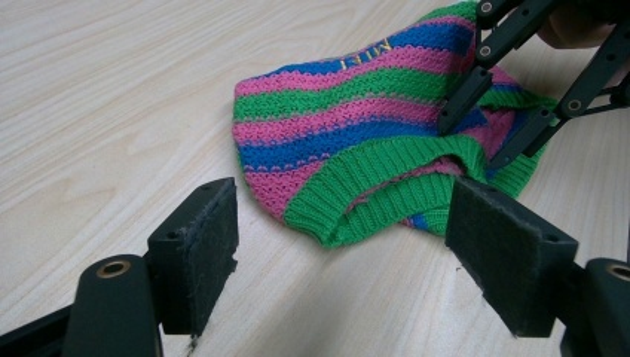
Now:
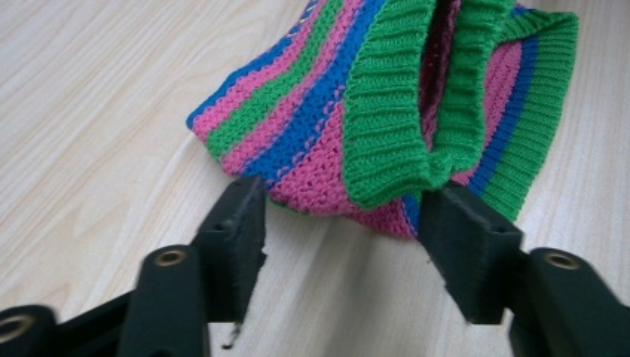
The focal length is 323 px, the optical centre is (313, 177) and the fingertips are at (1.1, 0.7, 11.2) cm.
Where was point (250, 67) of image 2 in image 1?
[299, 67]
